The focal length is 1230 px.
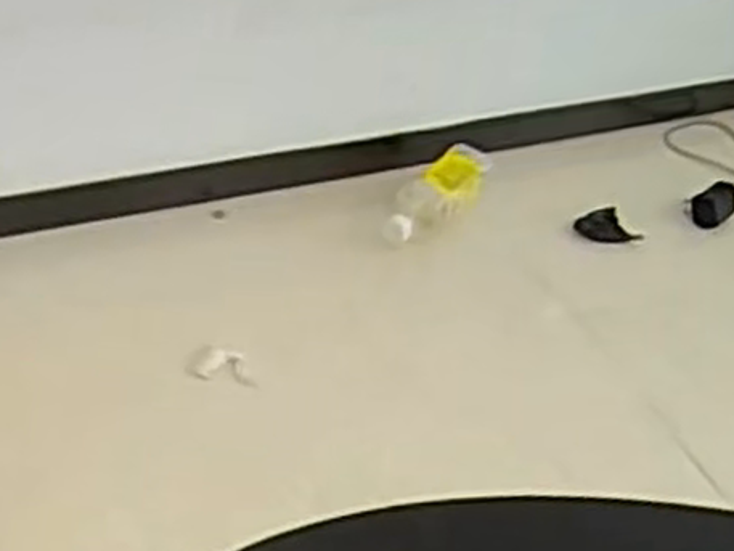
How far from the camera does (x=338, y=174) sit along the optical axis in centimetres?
138.5

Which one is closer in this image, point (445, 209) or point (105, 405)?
point (105, 405)

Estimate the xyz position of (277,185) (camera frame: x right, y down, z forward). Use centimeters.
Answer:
(-9.9, -9.9, 134.6)

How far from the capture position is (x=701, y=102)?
5.273 feet

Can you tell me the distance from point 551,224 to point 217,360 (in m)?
0.444

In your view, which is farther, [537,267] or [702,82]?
[702,82]

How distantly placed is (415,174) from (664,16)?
373 millimetres

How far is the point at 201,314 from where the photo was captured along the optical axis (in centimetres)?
117.7

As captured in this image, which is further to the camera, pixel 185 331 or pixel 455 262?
pixel 455 262

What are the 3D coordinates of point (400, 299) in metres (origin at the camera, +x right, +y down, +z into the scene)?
(0.033, 0.024, 1.236)

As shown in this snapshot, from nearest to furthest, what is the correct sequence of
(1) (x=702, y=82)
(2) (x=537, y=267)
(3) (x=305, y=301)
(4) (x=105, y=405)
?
(4) (x=105, y=405)
(3) (x=305, y=301)
(2) (x=537, y=267)
(1) (x=702, y=82)

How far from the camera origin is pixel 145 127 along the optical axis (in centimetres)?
125.6

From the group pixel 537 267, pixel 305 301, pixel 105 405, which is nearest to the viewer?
pixel 105 405

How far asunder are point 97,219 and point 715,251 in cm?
70.3

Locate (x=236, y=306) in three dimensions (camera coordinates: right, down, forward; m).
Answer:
(-0.126, 0.029, 1.195)

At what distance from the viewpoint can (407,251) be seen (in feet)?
4.250

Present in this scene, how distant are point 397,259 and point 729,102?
59.2 cm

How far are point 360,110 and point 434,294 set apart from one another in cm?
24.0

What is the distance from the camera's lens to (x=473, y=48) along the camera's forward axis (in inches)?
53.89

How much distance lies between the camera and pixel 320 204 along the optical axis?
1350mm

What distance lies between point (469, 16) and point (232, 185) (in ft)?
1.044

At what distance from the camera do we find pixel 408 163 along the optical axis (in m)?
1.428

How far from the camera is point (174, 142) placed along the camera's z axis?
1.266m
